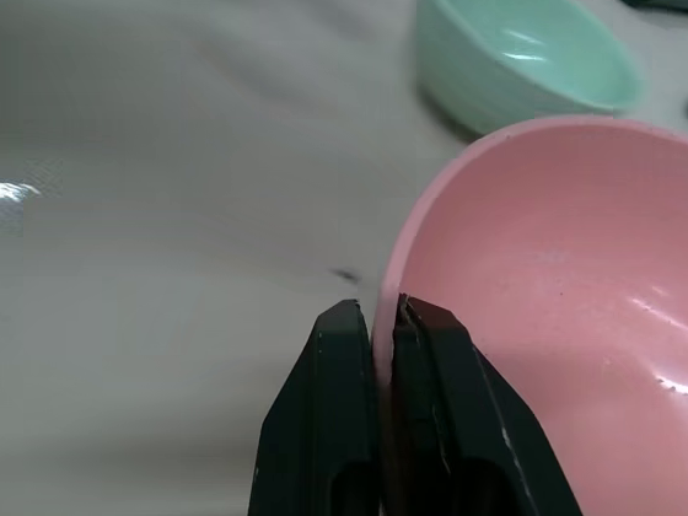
Distance of the spot at pixel (329, 417) from camera < 1.1 inches? Answer yes or no.
Answer:
no
dist the spot at pixel (329, 417) to the spot at pixel (584, 340)?
Answer:
4.3 inches
Find the depth of the spot at pixel (407, 423).
Answer:
2.7 inches
For the spot at pixel (515, 301) and the spot at pixel (435, 334), how much farther from the camera is the first?
Answer:
2.5 inches
what is distance between the spot at pixel (677, 426) and the spot at pixel (435, 334)
Answer:
4.5 inches
Where along the depth axis is the spot at pixel (584, 340), counting from the camera?
Answer:
5.7 inches
Of the two, the spot at pixel (374, 349) and the spot at pixel (677, 426), which is closest to the camera?
Answer:
the spot at pixel (374, 349)
how far the spot at pixel (407, 423) from the spot at pixel (374, 349)
Answer:
0.6 inches
